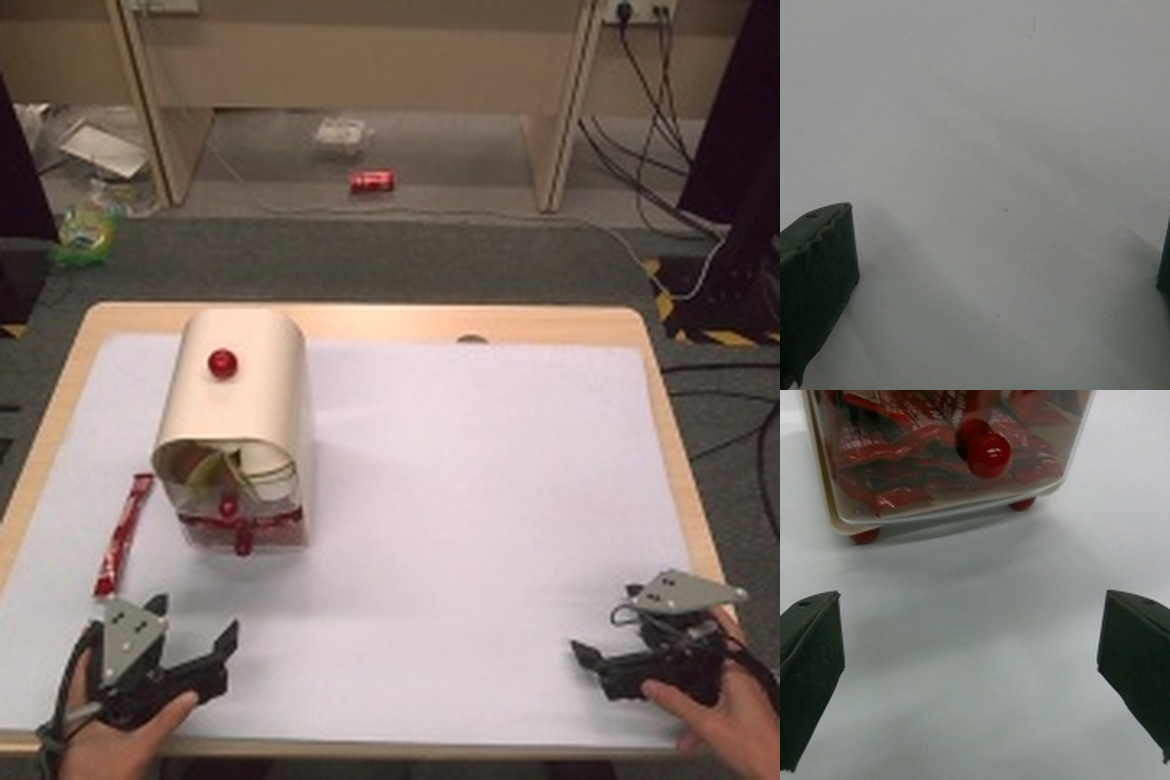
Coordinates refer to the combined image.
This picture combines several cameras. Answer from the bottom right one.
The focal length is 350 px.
- the point at <1011, 688> depth (from camera) (metres): 0.134
- the point at <795, 720> depth (from camera) (metres): 0.067
- the point at <1125, 545> depth (from camera) (metres): 0.200
- the point at <1149, 415> depth (from camera) (metres): 0.331
